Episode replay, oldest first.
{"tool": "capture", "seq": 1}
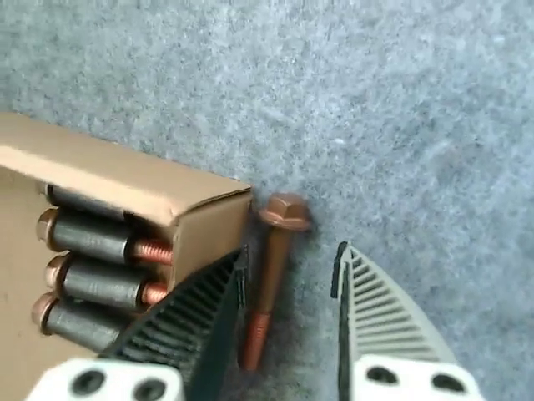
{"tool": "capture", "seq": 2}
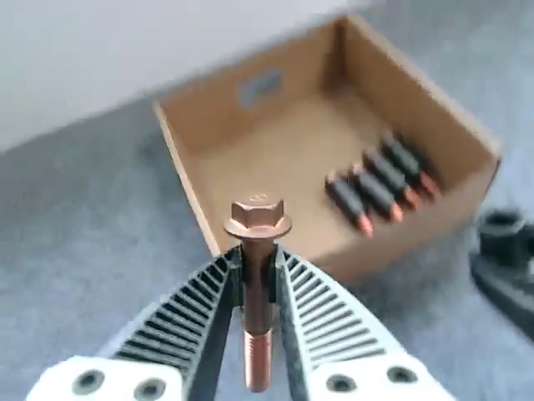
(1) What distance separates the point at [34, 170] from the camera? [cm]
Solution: 40.5 cm
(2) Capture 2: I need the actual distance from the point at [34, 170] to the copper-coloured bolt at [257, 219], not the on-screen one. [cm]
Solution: 38.2 cm
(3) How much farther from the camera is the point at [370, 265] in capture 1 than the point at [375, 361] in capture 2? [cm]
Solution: 3.6 cm
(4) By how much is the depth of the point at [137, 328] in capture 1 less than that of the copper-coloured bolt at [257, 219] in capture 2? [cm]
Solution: 2.6 cm
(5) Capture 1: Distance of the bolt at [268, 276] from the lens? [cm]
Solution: 14.8 cm
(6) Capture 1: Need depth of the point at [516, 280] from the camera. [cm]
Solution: 13.7 cm
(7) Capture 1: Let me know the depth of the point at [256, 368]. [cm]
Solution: 16.5 cm
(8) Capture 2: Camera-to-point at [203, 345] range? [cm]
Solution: 8.7 cm
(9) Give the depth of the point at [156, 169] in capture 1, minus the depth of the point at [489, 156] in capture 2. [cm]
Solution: -9.2 cm
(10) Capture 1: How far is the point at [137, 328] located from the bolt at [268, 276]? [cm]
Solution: 6.7 cm
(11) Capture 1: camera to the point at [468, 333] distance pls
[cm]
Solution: 14.3 cm
